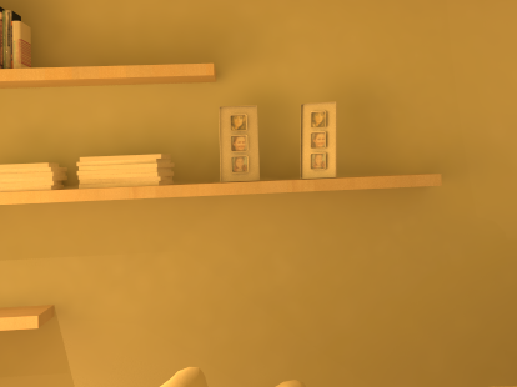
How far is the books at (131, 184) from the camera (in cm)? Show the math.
Edge pixels: (79, 184), (172, 180)
Physical size ≈ 31.8 cm
Size in pixels = √((172 − 79)² + (184 − 180)²) = 93 px
Focal length ≈ 1110 px
Depth = focal length × physical size ÷ size in pixels = 1110 × 31.8 ÷ 93 = 379.5 cm
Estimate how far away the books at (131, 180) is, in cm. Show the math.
Edge pixels: (79, 181), (173, 181)
Physical size ≈ 32.1 cm
Size in pixels = 173 − 79 = 94 px
Depth = focal length × physical size ÷ size in pixels = 1110 × 32.1 ÷ 94 = 379.1 cm
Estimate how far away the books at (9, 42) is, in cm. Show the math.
Edge pixels: (11, 9), (11, 68)
Physical size ≈ 19.8 cm
Size in pixels = 68 − 9 = 59 px
Depth = focal length × physical size ÷ size in pixels = 1110 × 19.8 ÷ 59 = 372.5 cm
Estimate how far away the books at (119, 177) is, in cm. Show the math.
Edge pixels: (78, 178), (173, 176)
Physical size ≈ 32.3 cm
Size in pixels = √((173 − 78)² + (178 − 176)²) = 95 px
Depth = focal length × physical size ÷ size in pixels = 1110 × 32.3 ÷ 95 = 377.4 cm
